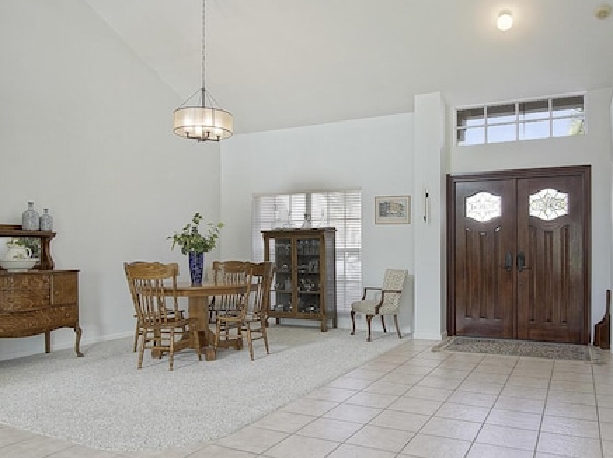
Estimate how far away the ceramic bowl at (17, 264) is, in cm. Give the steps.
Opposite edges: (0, 265), (36, 264)
Real span: about 36.3 cm
Span in pixels = sqrt((36 - 0)^2 + (265 - 264)^2) = 36 px
Focal length: about 490 px
Distance = focal length * real span / span in pixels = 490 * 36.3 / 36 = 494.1 cm
